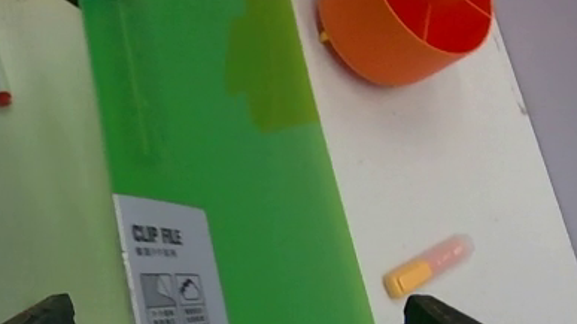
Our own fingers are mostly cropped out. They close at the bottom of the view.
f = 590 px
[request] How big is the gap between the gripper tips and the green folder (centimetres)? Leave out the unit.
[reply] 13.6
